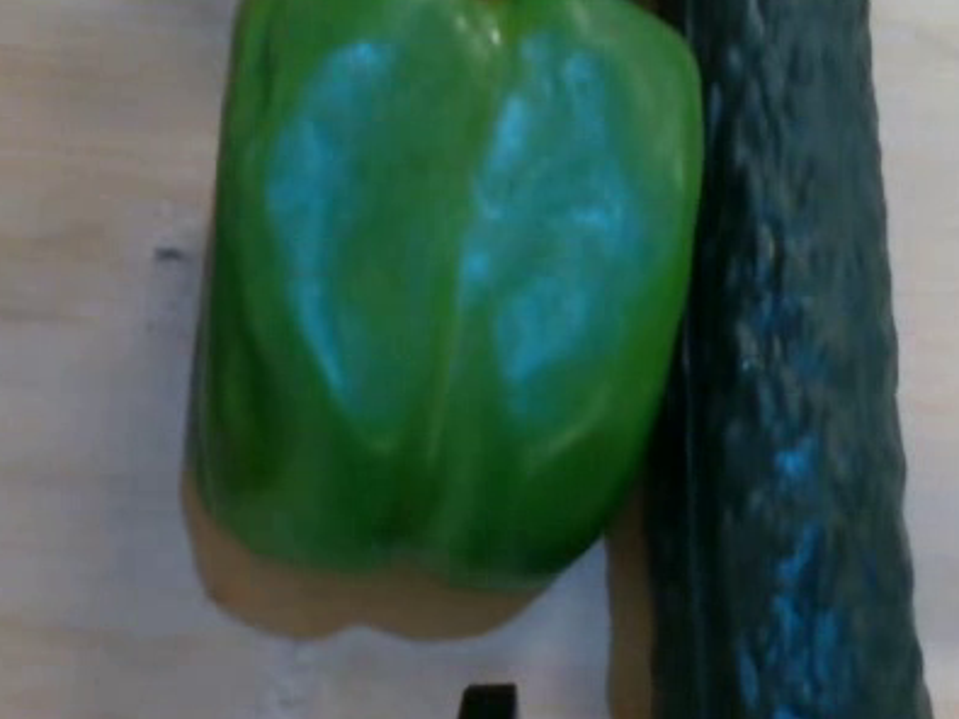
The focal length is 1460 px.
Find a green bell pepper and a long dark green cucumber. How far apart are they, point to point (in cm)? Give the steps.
Green bell pepper: pixel (460, 173), depth: about 18.1 cm
Long dark green cucumber: pixel (795, 712), depth: about 19.2 cm
Difference in the image plane: about 8.1 cm
Depth difference = 19.2 - 18.1 = 1.1 cm
Distance = sqrt(difference in the image plane^2 + depth difference^2) = sqrt(8.1^2 + 1.1^2) = 8.2 cm
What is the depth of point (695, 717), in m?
0.204
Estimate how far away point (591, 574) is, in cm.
23.6
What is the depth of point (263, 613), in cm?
23.0
